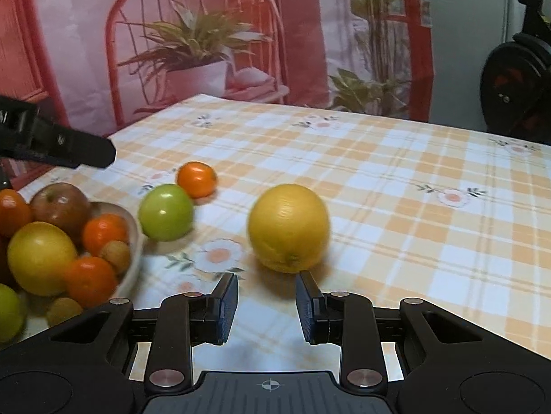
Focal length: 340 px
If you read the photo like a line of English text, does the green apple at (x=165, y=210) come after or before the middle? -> Before
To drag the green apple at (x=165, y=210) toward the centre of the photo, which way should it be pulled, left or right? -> Right
